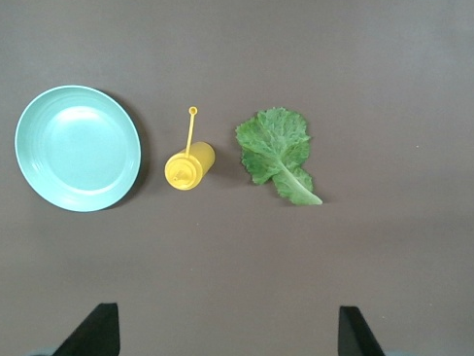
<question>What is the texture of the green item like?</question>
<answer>Crinkled, with pale veins</answer>
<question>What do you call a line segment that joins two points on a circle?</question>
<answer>A line segment joining two points on a circle is called a chord.</answer>
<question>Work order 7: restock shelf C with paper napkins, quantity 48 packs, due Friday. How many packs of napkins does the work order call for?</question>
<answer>48 packs</answer>
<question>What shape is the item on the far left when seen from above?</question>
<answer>Round</answer>
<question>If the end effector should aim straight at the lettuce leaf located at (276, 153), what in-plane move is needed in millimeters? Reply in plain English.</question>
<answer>Before approaching the lettuce leaf located at (276, 153), the arm must first move 45 millimetres right and 48 millimetres up.</answer>
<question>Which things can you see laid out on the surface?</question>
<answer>A turquoise plate, a yellow squeeze bottle and a green leaf</answer>
